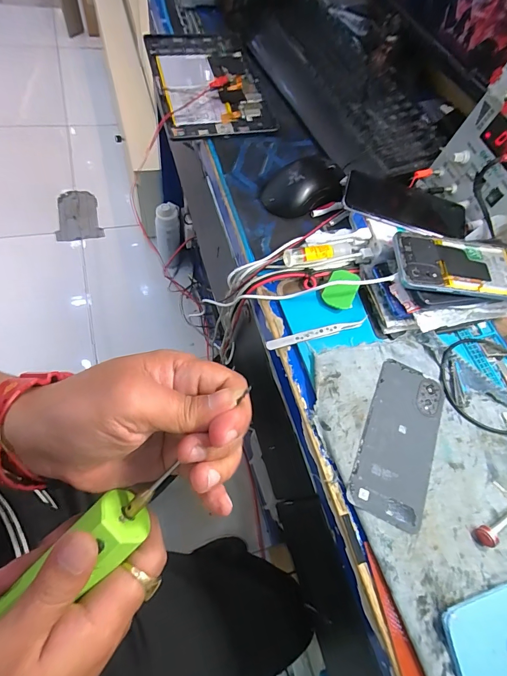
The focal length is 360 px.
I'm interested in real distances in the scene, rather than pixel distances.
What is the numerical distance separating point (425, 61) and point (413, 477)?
76.6 centimetres

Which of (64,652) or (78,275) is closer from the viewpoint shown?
(64,652)

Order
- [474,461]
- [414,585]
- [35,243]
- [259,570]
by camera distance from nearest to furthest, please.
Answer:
[414,585], [474,461], [259,570], [35,243]

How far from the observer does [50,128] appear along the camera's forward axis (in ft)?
5.341

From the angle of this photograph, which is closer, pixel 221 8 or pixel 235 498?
pixel 221 8

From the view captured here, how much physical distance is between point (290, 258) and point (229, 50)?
48.6 centimetres

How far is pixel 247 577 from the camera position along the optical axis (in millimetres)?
530

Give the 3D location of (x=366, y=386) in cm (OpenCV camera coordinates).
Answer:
(12.0, 5.2, 38.1)

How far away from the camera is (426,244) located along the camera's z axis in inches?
16.11

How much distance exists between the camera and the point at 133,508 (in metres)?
0.197

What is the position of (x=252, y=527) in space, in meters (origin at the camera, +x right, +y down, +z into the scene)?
(-0.003, 0.523, 0.984)

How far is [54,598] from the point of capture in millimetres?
169

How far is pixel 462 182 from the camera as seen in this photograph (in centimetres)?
49.7

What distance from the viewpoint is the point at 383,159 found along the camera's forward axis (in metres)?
0.521

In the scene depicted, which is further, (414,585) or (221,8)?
(221,8)

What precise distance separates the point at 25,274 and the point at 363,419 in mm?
1518

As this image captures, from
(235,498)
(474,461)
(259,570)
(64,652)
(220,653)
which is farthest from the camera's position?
(235,498)

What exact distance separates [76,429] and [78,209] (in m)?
1.509

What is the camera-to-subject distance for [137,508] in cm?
19.8

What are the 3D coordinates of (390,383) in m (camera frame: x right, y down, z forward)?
(0.148, 0.049, 0.386)

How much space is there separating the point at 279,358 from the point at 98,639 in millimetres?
279

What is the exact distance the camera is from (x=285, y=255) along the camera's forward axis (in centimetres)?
42.5

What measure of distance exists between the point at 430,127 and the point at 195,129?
37.0cm
